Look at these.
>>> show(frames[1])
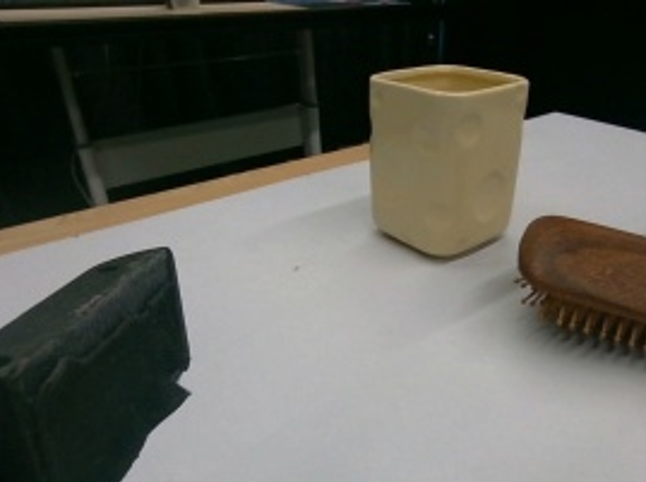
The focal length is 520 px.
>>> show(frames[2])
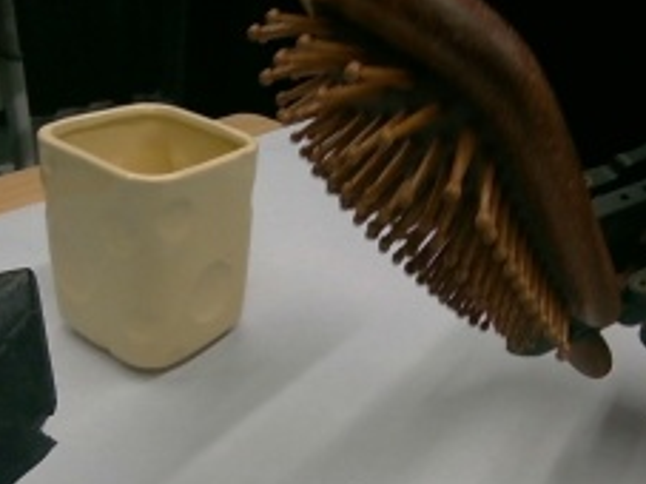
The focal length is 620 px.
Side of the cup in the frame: left.
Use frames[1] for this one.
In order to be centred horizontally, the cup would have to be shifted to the left.
